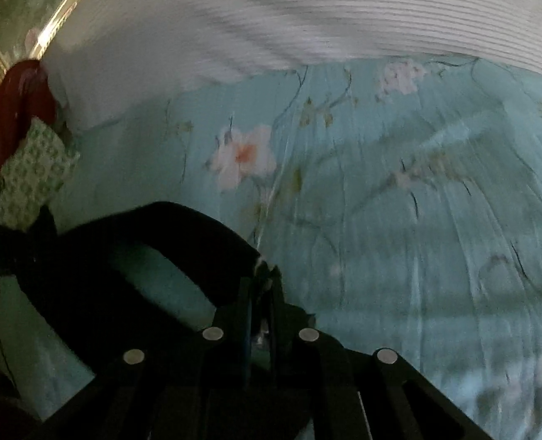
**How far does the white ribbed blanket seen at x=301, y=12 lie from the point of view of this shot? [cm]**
Maybe 26.5 cm.

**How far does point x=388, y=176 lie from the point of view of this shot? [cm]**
Maybe 22.4 cm.

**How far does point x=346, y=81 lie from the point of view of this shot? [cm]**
Maybe 29.6 cm.

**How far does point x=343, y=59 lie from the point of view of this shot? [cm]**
Maybe 30.9 cm.

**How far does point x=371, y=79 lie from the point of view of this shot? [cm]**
Maybe 28.2 cm.

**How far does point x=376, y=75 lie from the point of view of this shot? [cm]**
Maybe 28.0 cm.

